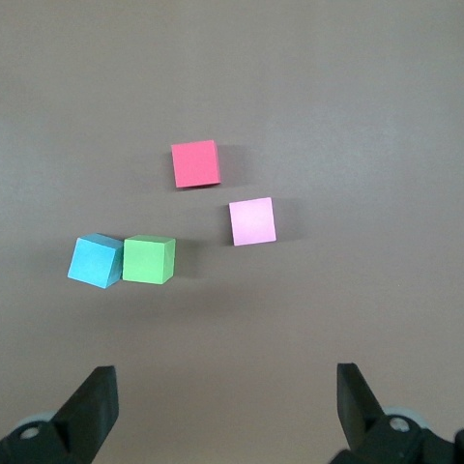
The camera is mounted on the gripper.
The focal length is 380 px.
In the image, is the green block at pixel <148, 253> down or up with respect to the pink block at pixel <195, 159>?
Down.
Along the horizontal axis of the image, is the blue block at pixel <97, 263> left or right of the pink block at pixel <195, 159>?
Left.
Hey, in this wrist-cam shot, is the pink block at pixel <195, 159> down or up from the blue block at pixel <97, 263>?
Up.
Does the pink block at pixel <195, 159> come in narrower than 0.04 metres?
No.
